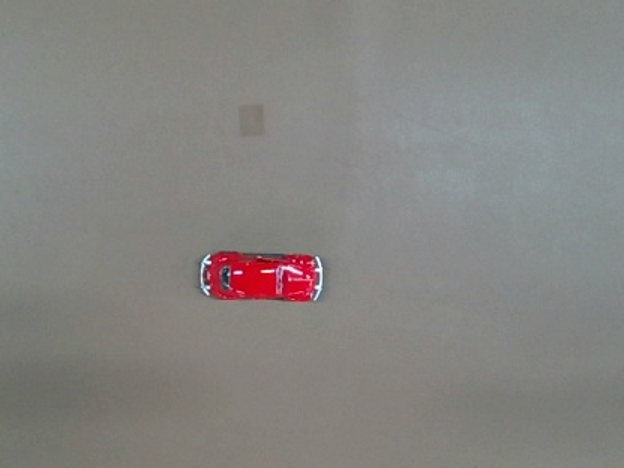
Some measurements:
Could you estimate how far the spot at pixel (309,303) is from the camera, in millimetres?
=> 581 millimetres
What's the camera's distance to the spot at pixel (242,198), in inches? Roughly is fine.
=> 22 inches
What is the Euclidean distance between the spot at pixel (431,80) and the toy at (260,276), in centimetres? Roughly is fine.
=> 25 centimetres
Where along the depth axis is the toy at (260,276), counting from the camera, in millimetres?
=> 543 millimetres
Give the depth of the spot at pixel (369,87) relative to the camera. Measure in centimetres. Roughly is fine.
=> 58 centimetres
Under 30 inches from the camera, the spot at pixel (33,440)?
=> Yes
